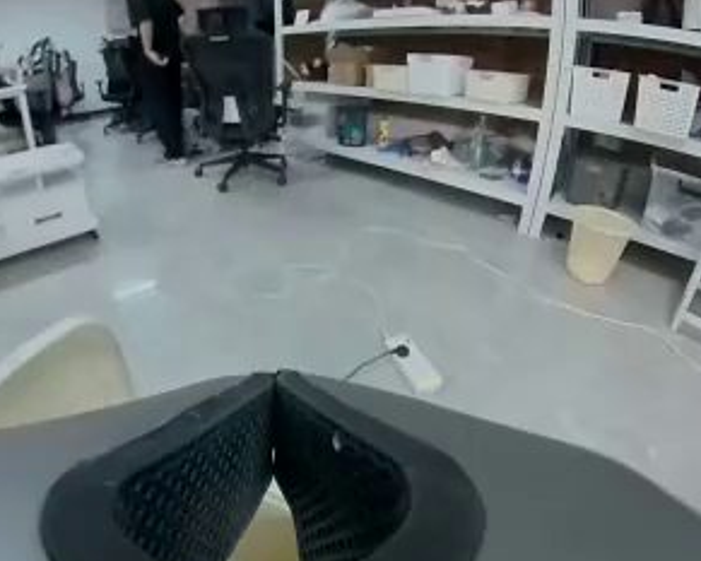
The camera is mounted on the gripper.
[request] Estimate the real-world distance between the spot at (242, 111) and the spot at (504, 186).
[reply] 1.50 m
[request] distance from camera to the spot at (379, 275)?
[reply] 1.44 m
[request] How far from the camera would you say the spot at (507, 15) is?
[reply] 1.37 m
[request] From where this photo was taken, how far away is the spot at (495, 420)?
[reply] 0.94 m
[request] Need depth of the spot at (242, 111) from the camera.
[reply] 1.84 m
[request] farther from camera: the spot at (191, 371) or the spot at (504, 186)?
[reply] the spot at (504, 186)
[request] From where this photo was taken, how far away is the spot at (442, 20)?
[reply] 1.54 m
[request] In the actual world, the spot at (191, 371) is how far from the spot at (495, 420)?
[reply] 0.81 m
